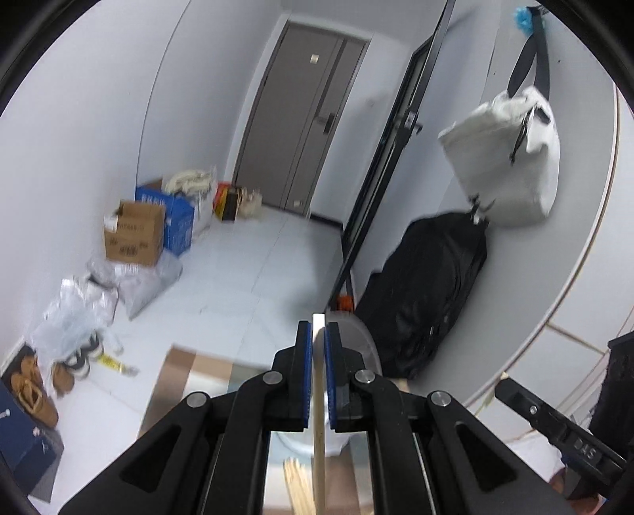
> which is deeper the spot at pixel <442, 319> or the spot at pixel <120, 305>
The spot at pixel <120, 305>
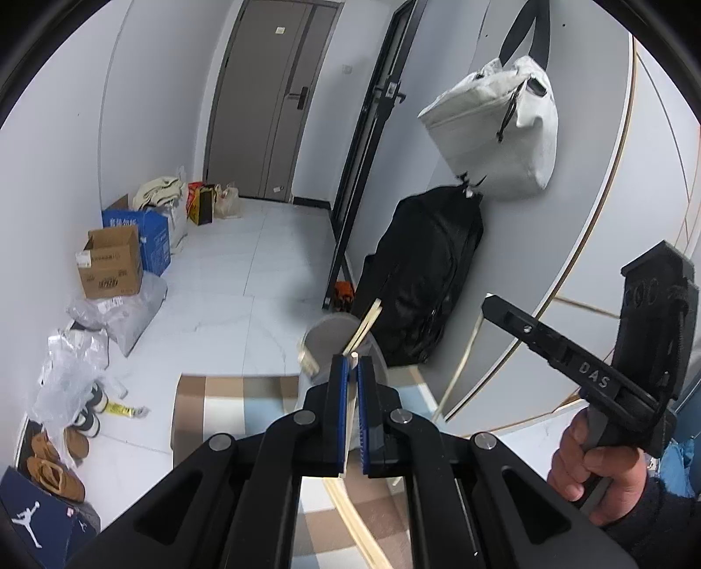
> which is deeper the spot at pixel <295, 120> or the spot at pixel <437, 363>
The spot at pixel <295, 120>
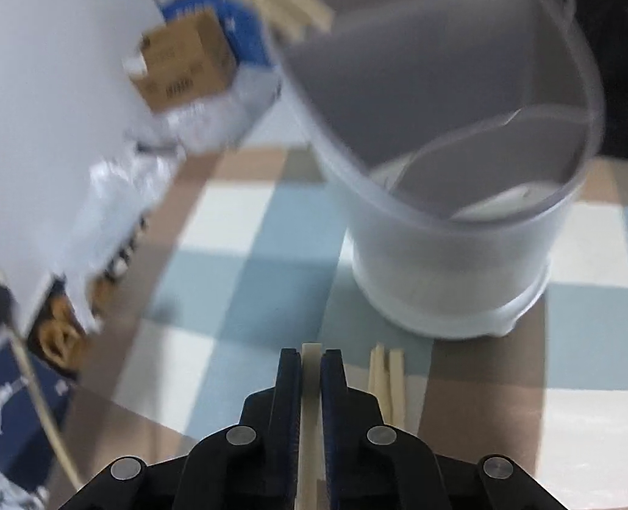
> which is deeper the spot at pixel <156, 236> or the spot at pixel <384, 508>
The spot at pixel <156, 236>
